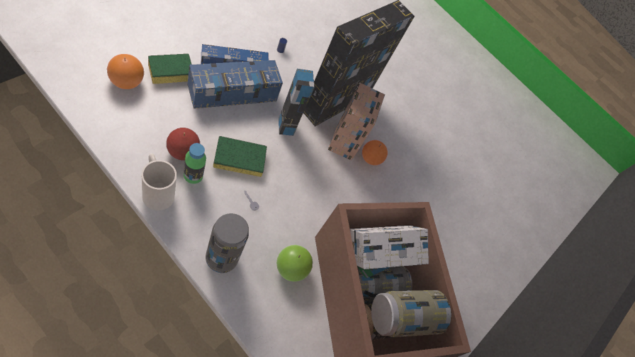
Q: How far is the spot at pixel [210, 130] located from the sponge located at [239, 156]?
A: about 10.6 centimetres
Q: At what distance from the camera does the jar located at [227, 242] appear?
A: about 90.5 centimetres
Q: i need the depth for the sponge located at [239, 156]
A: about 114.8 centimetres
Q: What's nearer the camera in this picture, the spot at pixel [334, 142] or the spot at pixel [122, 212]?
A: the spot at pixel [334, 142]
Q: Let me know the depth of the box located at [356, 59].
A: about 110.3 centimetres
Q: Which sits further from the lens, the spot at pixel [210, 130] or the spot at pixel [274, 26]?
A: the spot at pixel [274, 26]
